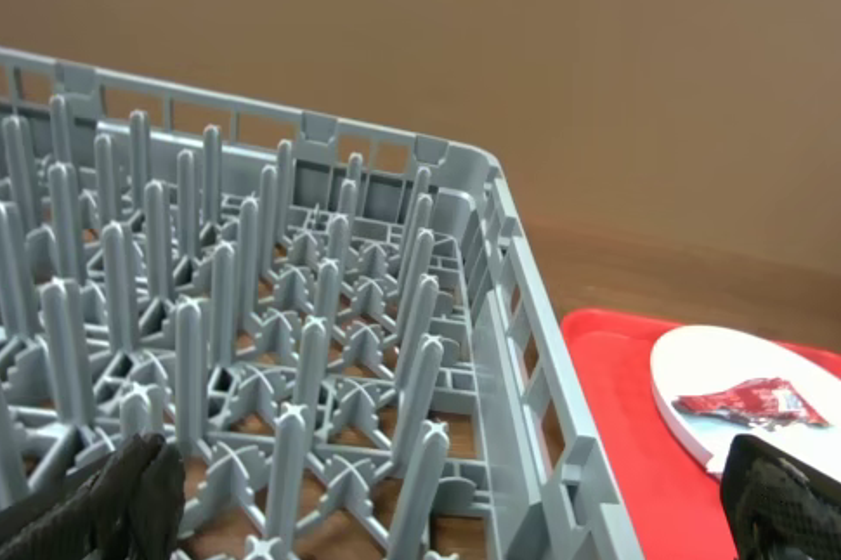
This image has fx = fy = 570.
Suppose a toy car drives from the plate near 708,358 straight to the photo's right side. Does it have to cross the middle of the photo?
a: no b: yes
a
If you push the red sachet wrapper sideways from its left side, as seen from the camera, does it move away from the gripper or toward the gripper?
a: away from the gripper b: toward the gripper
a
